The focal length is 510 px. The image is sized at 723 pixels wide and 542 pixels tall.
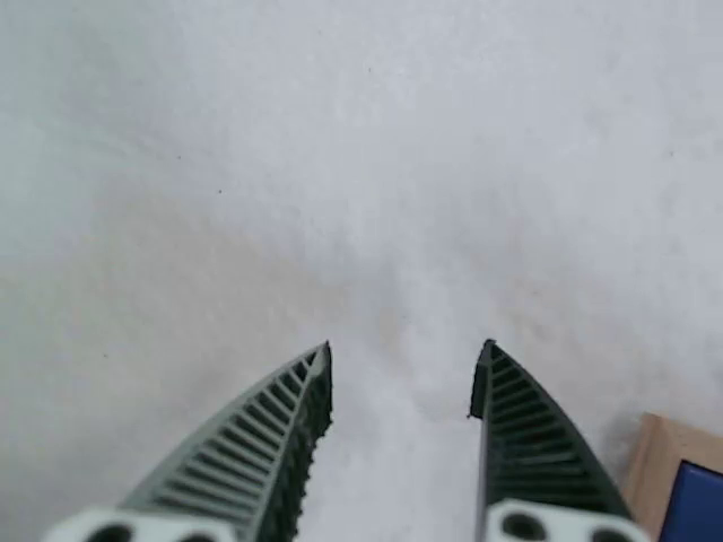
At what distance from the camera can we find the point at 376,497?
0.145 m

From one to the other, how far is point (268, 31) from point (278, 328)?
9.0 centimetres

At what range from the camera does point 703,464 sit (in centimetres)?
13.3

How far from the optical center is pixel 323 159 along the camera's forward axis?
153 millimetres

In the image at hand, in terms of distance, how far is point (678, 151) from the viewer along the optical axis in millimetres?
154

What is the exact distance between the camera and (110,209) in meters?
0.152

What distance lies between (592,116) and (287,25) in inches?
3.78

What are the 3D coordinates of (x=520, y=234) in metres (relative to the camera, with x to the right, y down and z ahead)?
(0.050, -0.009, 0.152)

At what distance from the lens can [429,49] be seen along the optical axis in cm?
15.6

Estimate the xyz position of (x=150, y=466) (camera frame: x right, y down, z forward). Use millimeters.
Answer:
(-56, 57, 146)

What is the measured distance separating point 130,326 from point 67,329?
1.8 centimetres

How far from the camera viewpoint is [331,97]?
0.155 meters

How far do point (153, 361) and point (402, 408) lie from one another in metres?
0.073

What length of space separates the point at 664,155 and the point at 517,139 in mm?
44

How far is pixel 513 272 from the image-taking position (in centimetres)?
15.1

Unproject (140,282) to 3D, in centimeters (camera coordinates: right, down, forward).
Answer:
(-6.1, 0.5, 15.0)

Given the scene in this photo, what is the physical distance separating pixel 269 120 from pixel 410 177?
0.150 feet

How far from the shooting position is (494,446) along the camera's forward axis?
0.296 feet
